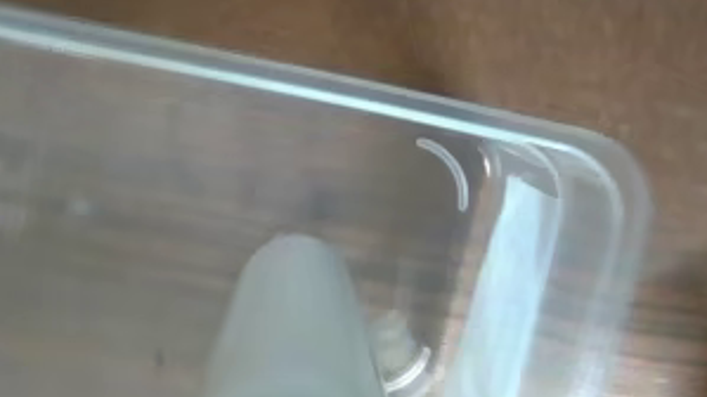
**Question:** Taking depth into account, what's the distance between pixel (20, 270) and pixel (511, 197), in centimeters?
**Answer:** 19.0 cm

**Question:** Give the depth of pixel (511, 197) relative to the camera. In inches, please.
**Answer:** 11.6 in

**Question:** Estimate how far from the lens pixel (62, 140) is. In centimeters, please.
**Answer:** 27.8 cm

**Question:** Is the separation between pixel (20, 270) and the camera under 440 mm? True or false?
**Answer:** true

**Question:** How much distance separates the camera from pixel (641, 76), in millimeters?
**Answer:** 290 mm

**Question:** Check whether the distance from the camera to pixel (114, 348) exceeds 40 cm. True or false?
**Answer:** false

